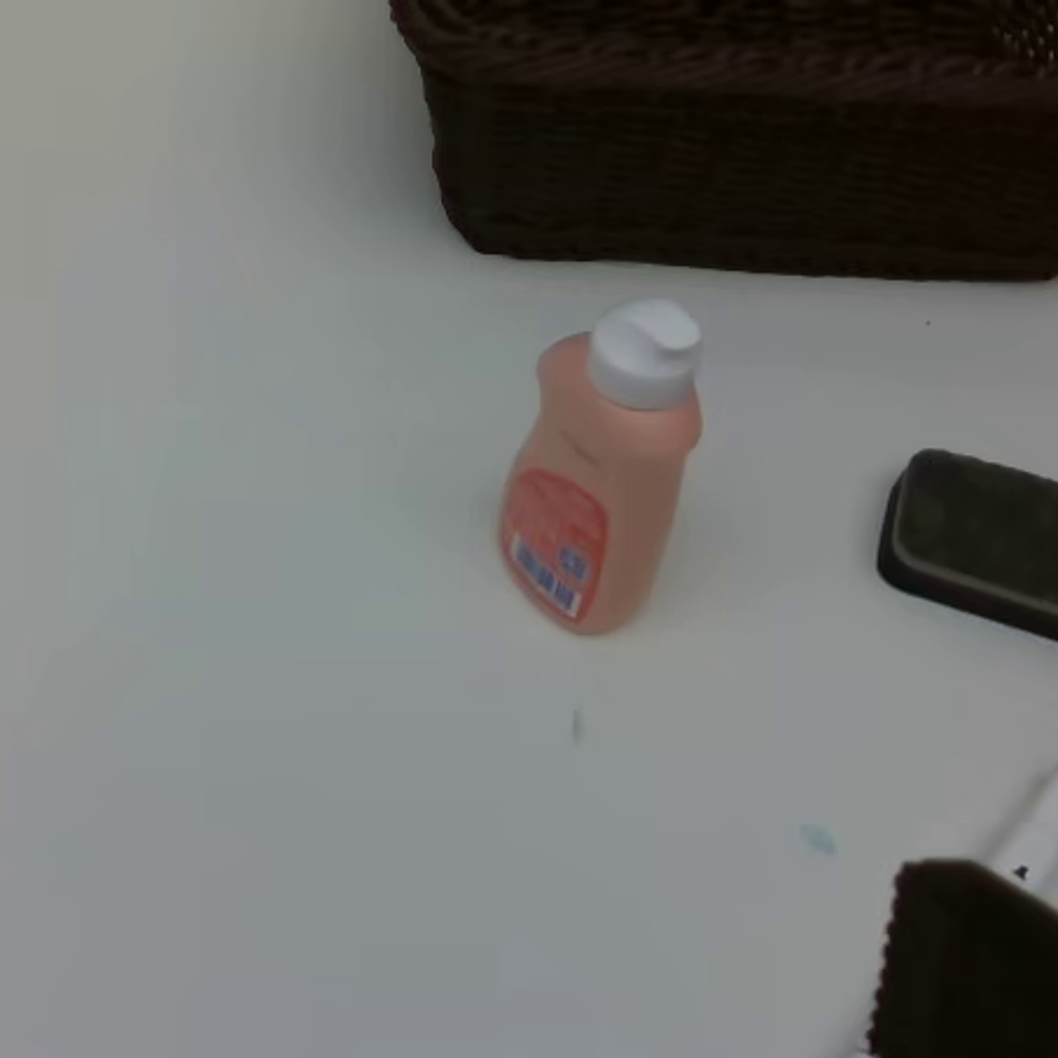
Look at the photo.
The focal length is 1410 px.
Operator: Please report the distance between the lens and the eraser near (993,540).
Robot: approx. 17.2 in
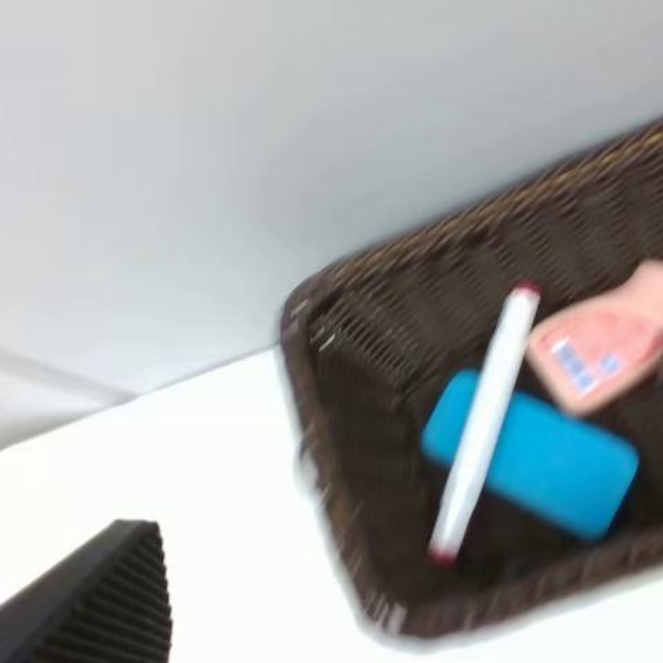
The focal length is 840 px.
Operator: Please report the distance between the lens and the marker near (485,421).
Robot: approx. 16.7 in
